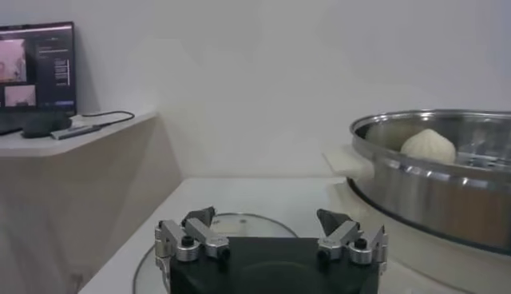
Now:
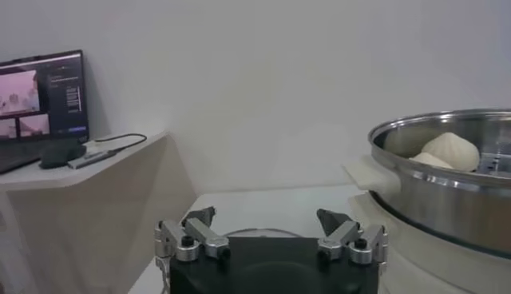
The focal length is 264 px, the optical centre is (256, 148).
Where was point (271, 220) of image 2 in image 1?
[253, 206]
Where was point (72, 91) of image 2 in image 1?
[61, 64]
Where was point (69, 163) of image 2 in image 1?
[52, 134]
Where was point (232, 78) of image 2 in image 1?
[225, 63]
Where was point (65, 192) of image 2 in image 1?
[49, 166]
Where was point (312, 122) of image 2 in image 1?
[301, 113]
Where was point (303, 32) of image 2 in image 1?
[299, 22]
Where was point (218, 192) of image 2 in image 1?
[204, 176]
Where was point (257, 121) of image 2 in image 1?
[247, 108]
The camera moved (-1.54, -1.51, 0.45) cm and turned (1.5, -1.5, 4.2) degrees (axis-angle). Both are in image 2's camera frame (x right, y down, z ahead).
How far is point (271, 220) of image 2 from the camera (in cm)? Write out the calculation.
Match in image 1: (253, 206)
Lens distortion: small
Corrected for the turn = (253, 206) rotated by (-1.5, 1.5, -4.2) degrees = (264, 213)
Shift in x = 264 − 271 = -7 px, too small to triangulate
Depth ≈ 60.3 cm
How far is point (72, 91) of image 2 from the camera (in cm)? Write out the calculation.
Match in image 1: (61, 64)
Lens distortion: small
Corrected for the turn = (61, 64) rotated by (-1.5, 1.5, -4.2) degrees = (68, 87)
Shift in x = 68 − 72 = -4 px, too small to triangulate
Depth ≈ 74.9 cm
